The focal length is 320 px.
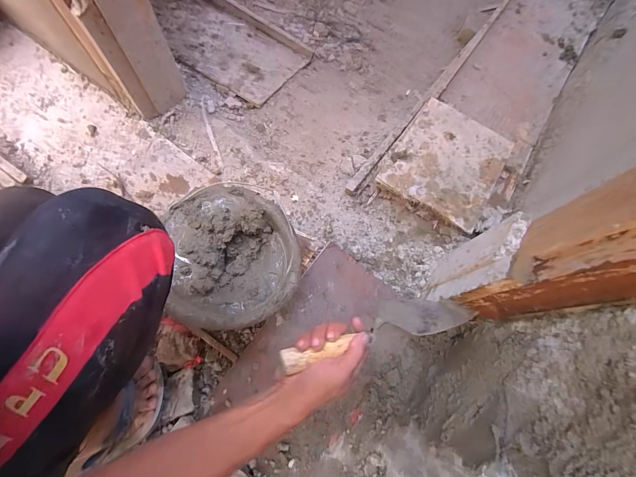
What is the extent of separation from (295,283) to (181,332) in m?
0.268

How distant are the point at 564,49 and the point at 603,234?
107.3cm

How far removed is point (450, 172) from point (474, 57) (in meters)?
0.447

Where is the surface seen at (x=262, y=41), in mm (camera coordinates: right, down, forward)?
(-173, -617, 1011)

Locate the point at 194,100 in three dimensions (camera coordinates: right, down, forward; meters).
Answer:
(-0.324, -0.363, 0.850)

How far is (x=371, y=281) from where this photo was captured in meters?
0.681

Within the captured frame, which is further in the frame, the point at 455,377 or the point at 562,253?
the point at 455,377

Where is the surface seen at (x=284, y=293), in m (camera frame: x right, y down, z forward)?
(-0.056, 0.092, 0.539)

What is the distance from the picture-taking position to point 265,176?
0.798 meters

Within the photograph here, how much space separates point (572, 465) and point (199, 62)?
3.587ft

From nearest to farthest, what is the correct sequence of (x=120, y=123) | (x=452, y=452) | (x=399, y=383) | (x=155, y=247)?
(x=155, y=247)
(x=452, y=452)
(x=399, y=383)
(x=120, y=123)

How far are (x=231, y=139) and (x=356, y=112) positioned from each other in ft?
1.239

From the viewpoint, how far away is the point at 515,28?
105.1 cm

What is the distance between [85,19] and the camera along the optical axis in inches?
21.85

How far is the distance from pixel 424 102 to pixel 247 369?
0.784m

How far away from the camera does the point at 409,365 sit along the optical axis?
0.645 m

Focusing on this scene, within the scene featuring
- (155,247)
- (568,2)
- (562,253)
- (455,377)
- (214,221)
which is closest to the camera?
(155,247)

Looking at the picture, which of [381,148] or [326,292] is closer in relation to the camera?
[326,292]

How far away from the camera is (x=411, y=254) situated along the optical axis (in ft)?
2.447

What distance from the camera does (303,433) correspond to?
24.08 inches

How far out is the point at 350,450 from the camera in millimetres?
600

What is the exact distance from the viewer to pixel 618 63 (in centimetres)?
87.2

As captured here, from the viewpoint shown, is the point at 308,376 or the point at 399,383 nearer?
the point at 308,376
